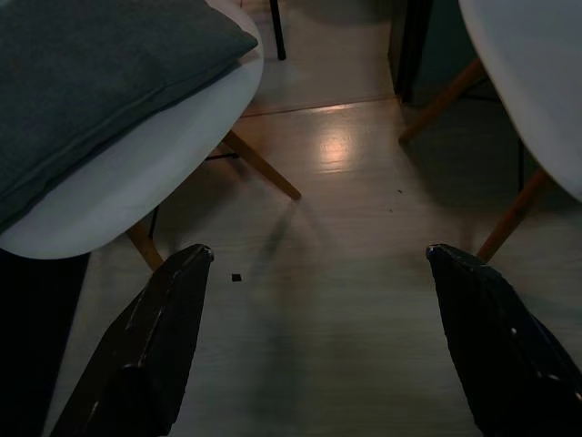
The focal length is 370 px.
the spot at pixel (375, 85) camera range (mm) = 1018
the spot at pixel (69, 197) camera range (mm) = 462
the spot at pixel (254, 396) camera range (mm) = 792
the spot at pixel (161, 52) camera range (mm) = 418
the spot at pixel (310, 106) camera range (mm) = 1030
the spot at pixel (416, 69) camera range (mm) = 857
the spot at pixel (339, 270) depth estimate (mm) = 831
